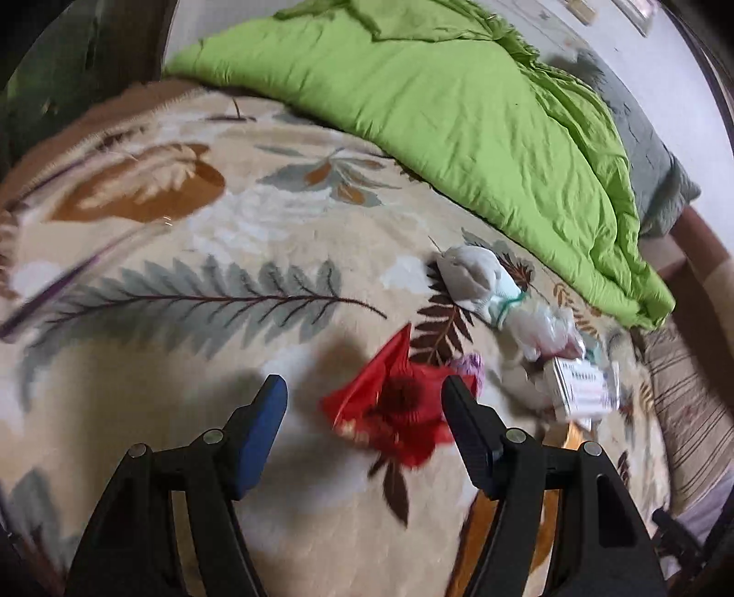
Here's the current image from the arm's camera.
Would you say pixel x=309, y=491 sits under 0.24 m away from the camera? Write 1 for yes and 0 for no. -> 1
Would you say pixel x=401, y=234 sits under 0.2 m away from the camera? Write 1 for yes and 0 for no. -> 0
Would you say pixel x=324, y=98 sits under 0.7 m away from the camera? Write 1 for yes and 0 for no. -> 1
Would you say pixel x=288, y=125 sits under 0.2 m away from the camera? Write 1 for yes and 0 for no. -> 0
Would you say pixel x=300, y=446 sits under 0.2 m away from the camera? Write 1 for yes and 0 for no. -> 1
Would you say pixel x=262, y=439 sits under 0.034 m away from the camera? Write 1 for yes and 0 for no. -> 0
